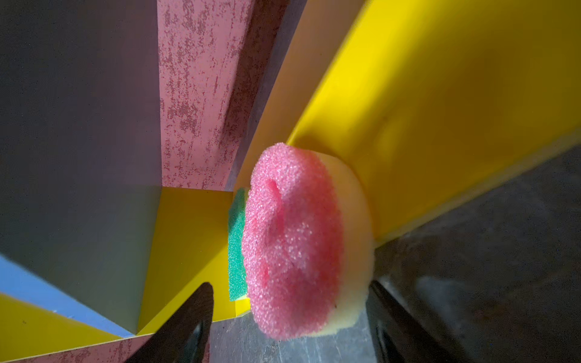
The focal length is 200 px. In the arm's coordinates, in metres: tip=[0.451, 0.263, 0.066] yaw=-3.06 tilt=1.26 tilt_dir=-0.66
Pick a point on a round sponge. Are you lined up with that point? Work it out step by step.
Round sponge: pixel (292, 239)
Where the gripper would land if lowered straight down: (289, 291)
Error right in the image ~ 0.002 m
Error up in the image ~ 0.023 m
Image right, in the arm's axes = (cos(yaw), sin(yaw)) = (cos(-3.06), sin(-3.06)) = (-0.997, -0.082)
Image up, in the arm's axes = (-sin(yaw), cos(yaw)) = (0.082, -0.997)
Move = error right * image right + error up * image up = 0.002 * (-0.997, -0.082) + 0.023 * (0.082, -0.997) = (0.000, -0.023) m
Goal = tip + move = (0.451, 0.263) + (0.000, -0.023) = (0.451, 0.240) m
Length of the move = sqrt(0.000**2 + (-0.023)**2) = 0.023 m
Lined up (within 0.02 m)? 0.023 >= 0.02, so no
